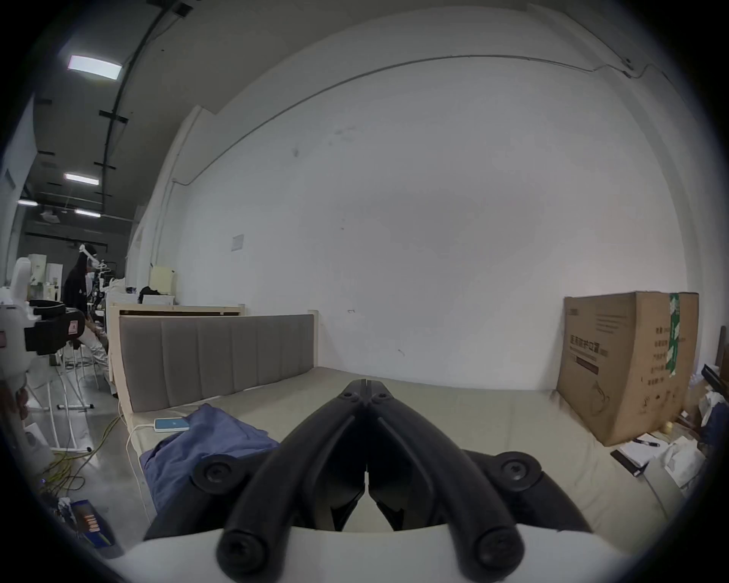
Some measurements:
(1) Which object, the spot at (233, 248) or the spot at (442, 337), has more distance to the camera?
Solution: That's the spot at (233, 248).
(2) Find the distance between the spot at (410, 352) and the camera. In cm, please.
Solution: I'd say 117.9 centimeters.
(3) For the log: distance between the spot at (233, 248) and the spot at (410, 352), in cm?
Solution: Estimated: 200.0 centimeters.
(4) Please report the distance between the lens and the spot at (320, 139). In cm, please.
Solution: Roughly 158.6 centimeters.
